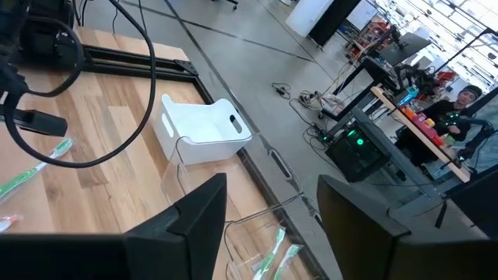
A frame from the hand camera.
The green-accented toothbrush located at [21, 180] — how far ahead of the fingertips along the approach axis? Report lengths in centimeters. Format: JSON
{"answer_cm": 21.5}
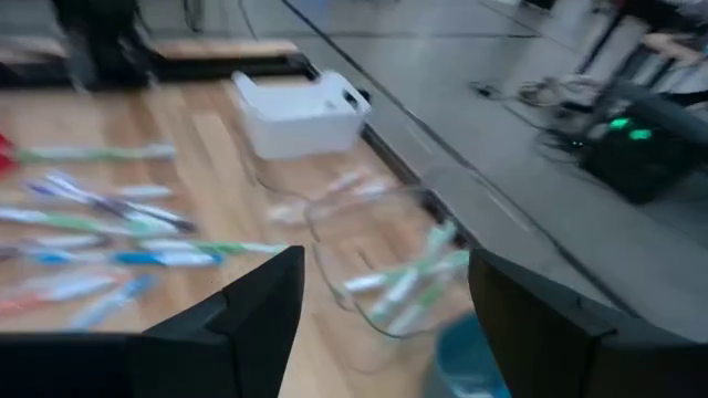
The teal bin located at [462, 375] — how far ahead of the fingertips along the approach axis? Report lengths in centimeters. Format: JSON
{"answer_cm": 20.0}
